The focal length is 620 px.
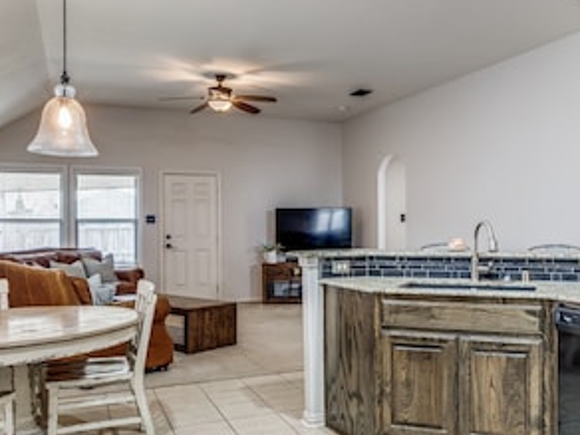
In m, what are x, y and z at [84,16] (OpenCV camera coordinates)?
(-1.56, -1.55, 5.03)

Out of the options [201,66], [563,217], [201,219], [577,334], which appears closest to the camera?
[577,334]

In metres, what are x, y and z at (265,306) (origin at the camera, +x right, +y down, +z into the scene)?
(-0.32, 1.29, 9.03)

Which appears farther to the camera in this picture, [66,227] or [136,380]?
[66,227]

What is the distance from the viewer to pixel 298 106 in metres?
8.72

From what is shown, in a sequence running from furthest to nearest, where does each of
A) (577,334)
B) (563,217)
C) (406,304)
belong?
1. (563,217)
2. (406,304)
3. (577,334)

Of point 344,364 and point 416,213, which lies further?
point 416,213

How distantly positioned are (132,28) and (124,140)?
390 centimetres

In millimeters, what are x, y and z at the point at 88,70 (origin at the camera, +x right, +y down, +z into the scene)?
(-2076, -1537, 6817)

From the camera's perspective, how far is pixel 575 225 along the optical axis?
17.2 ft

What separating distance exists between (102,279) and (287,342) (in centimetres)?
226

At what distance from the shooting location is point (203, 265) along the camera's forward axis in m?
9.49

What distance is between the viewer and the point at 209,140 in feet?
31.1

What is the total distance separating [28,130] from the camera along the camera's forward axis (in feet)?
28.6

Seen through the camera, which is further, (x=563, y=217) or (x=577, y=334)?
(x=563, y=217)

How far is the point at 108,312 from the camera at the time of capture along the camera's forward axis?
11.7ft

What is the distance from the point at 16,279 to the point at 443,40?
13.5 feet

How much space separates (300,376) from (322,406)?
3.96ft

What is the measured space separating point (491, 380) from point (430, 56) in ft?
13.2

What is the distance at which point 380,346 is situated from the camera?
10.4ft

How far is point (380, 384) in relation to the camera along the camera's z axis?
3162 millimetres

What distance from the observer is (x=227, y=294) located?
962 centimetres

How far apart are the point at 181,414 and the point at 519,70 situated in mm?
4437
